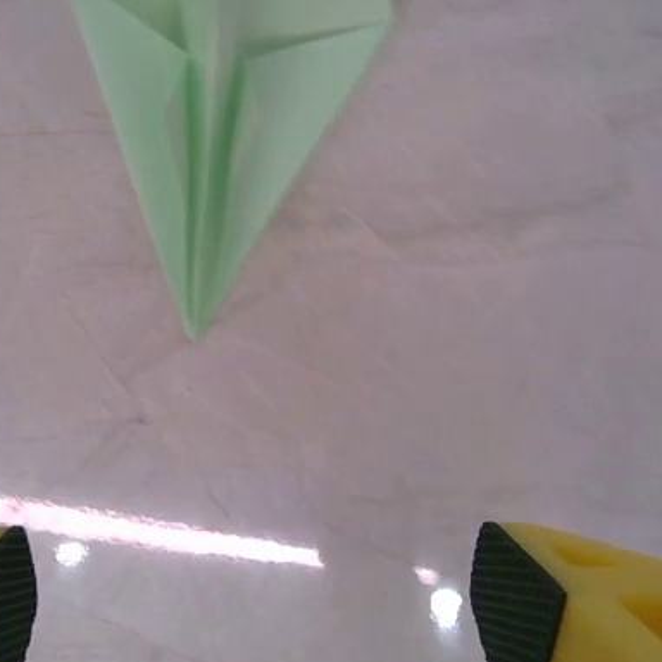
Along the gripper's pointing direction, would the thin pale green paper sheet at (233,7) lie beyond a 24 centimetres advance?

no

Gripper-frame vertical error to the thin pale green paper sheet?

Moving 6 centimetres up aligns it.

